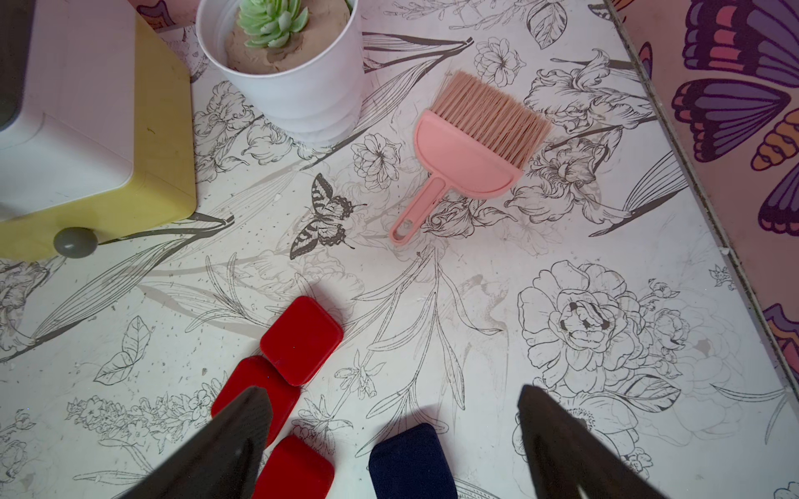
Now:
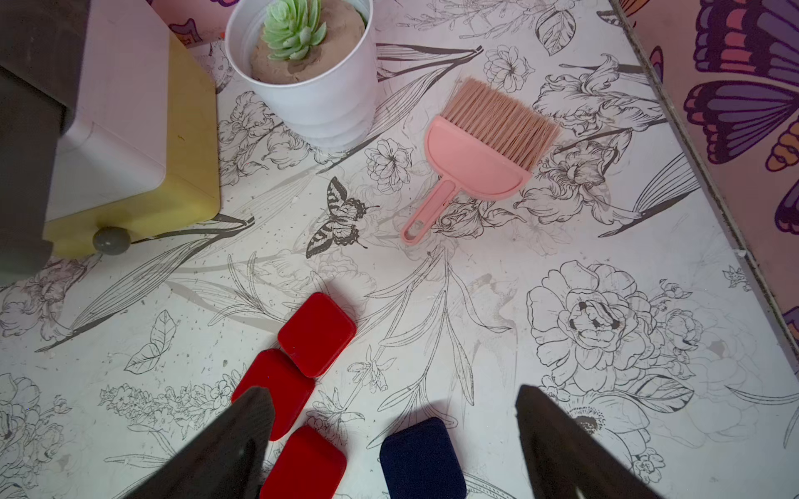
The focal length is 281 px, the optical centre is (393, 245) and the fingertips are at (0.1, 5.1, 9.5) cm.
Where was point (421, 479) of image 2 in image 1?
[412, 487]
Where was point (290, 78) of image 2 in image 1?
[269, 68]
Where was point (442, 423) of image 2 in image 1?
[432, 429]
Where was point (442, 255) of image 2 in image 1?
[432, 256]
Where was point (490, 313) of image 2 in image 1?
[481, 315]
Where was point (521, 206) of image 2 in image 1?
[512, 205]
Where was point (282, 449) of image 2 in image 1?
[266, 460]
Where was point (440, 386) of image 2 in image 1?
[431, 391]
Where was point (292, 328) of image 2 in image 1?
[276, 333]
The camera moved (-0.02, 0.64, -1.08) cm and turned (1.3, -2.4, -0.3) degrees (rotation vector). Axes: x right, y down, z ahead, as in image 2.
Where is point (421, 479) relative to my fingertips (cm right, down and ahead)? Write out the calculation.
Same point in image 1: (412, 487)
Lens distortion: small
Corrected for the turn = (412, 487) rotated by (-1.3, 2.4, 0.3) degrees = (423, 499)
Disparity in y = 499 − 479 = 20 px
Pixels from centre = 499 − 245 = 254 px
Depth = (focal length × move down − pixels from centre × move ahead) ÷ disparity = (281 × 0.64 − 254 × (-1.08)) ÷ 20 = (179.84 − (-274.32)) ÷ 20 = 454.16 ÷ 20 = 22.7 cm
Right of the camera ≈ 2.3 cm
Down from the camera ≈ 17.7 cm
From the fingertips = (right, down, depth) − fingertips = (2.3, 17.7, 22.7) − (0.1, 5.1, 9.5) = (2.2, 12.6, 13.2) cm
Between the fingers? no
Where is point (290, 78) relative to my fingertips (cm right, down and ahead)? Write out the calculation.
Same point in image 1: (269, 68)
Lens distortion: small
Corrected for the turn = (269, 68) rotated by (-1.3, 2.4, 0.3) degrees = (285, 79)
Disparity in x = 285 − 290 = -5 px, too small to triangulate
Depth by eye ≈ 24.8 cm
Right of the camera ≈ -9.1 cm
Down from the camera ≈ -13.7 cm
From the fingertips = (right, down, depth) − fingertips = (-9.1, -13.7, 24.8) − (0.1, 5.1, 9.5) = (-9.2, -18.8, 15.3) cm
Between the fingers? no
